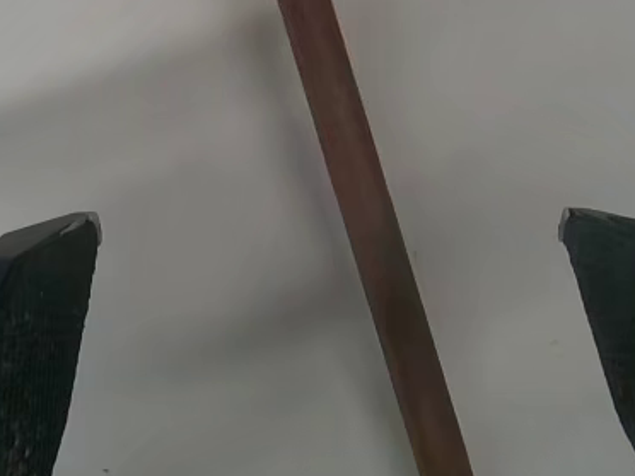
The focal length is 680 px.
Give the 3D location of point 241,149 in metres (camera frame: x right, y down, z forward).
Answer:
(-0.021, -0.024, 0.184)

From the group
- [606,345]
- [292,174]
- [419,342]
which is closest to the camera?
[606,345]

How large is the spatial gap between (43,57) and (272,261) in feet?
0.280

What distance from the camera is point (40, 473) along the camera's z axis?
0.257ft

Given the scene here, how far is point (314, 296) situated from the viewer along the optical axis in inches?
6.95

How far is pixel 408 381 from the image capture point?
0.145 m

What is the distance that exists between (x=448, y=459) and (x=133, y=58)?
5.06 inches

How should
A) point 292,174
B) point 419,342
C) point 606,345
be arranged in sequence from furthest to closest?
1. point 292,174
2. point 419,342
3. point 606,345

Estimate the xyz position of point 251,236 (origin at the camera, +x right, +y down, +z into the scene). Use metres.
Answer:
(-0.017, 0.000, 0.179)

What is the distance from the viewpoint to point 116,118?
0.181 m

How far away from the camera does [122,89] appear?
0.598 feet

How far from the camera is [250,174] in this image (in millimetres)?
182

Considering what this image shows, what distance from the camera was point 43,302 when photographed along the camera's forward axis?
0.079 metres

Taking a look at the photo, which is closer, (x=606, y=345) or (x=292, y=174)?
(x=606, y=345)

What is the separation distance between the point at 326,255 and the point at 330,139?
0.041 metres

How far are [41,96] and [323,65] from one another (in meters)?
0.083

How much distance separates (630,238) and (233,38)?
13.2 cm

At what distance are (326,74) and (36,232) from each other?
79mm

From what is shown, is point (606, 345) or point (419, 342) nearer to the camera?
point (606, 345)

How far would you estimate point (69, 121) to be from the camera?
0.179 metres

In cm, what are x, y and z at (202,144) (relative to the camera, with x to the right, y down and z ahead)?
(-3.1, -2.5, 18.2)

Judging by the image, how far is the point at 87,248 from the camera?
97 mm
